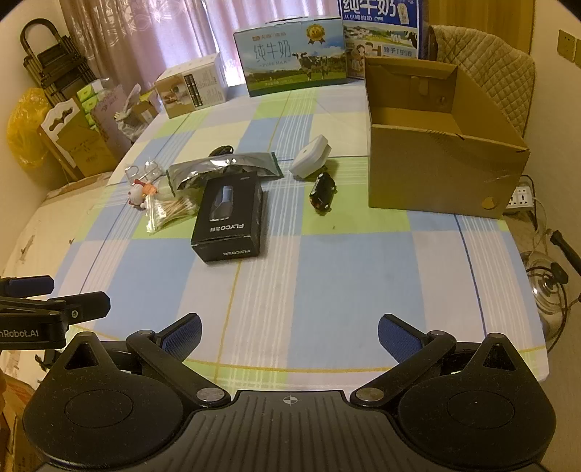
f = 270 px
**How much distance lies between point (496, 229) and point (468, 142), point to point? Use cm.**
14.6 centimetres

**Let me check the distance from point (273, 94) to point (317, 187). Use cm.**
44.9 centimetres

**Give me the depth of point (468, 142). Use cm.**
24.0 centimetres

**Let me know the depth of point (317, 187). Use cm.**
36.4 centimetres

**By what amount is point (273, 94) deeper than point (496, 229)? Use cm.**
34.3 centimetres

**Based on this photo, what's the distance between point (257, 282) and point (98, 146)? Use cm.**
126.2 centimetres

